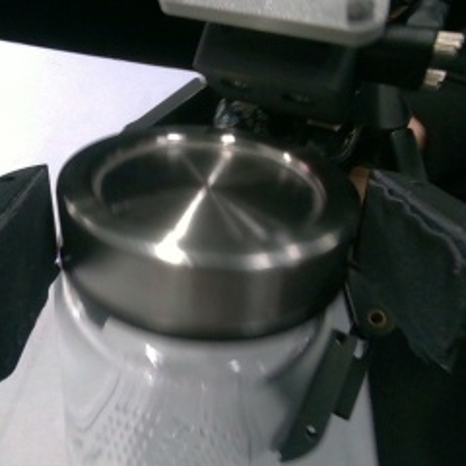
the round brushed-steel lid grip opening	61 mm
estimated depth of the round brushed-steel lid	89 mm
